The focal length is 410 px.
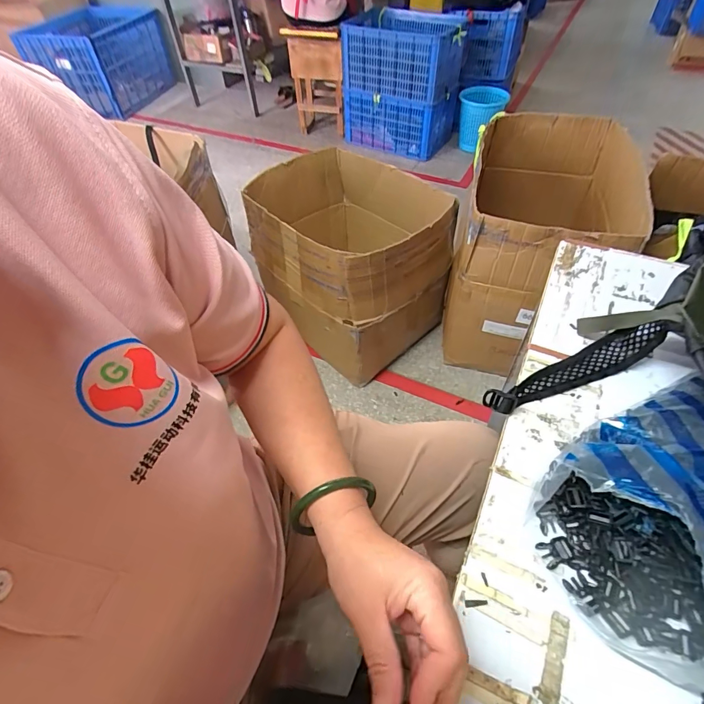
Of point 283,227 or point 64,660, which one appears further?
point 283,227

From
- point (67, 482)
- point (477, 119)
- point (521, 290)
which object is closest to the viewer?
point (67, 482)

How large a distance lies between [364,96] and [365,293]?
1582 mm

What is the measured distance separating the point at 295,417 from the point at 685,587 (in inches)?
14.27

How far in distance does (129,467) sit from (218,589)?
13.0 cm

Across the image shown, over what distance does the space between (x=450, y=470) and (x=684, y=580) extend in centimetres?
23.6

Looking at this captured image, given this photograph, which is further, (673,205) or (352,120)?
(352,120)

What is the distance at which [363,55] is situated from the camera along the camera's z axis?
6.502ft

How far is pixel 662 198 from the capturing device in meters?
1.22

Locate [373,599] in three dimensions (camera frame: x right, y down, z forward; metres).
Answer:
(0.014, 0.159, 0.261)

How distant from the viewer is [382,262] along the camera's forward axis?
106.2 cm

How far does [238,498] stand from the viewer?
0.28 metres

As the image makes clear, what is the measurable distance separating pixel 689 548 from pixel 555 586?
124 mm

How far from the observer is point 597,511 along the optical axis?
0.39 m

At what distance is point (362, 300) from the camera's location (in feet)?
3.72

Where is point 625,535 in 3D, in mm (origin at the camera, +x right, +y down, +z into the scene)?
(251, 168, 373)

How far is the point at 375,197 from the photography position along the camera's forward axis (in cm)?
145.7

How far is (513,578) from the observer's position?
14.40 inches

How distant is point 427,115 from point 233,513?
7.727ft

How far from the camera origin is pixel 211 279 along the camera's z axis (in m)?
0.27

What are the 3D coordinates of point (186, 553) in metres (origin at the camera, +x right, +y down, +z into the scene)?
(-0.100, 0.122, 0.245)

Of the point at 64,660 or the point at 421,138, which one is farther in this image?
the point at 421,138

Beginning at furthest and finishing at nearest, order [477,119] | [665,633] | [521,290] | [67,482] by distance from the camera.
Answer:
1. [477,119]
2. [521,290]
3. [665,633]
4. [67,482]
